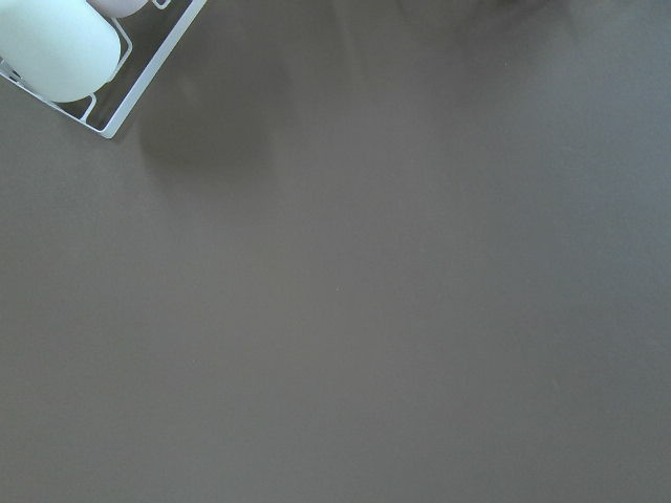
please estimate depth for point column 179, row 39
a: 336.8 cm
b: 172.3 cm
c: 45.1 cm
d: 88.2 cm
c
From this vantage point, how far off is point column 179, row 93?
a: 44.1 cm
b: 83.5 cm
a
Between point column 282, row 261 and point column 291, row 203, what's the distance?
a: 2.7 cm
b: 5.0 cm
b
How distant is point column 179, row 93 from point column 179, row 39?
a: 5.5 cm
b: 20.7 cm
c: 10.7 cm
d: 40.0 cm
a
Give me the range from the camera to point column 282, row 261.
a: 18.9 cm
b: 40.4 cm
b
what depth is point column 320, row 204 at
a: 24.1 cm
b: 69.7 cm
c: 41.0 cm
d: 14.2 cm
c
